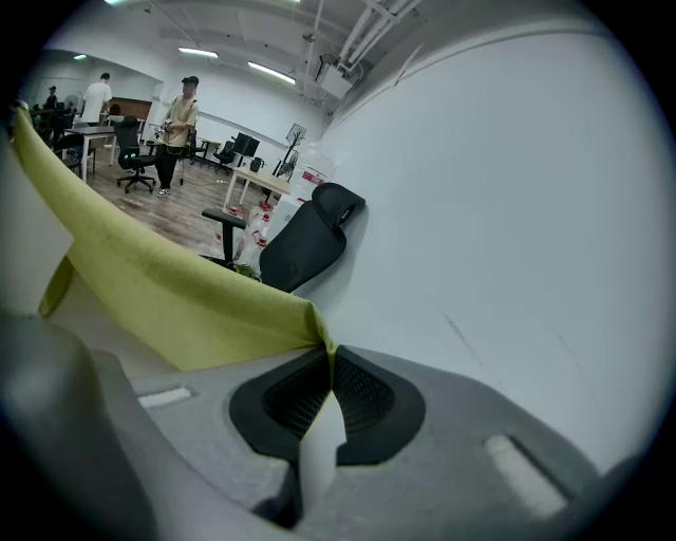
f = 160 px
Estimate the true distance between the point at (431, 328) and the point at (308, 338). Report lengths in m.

0.264 meters

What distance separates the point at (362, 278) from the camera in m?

0.485 meters

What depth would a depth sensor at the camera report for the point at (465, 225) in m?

0.259 meters

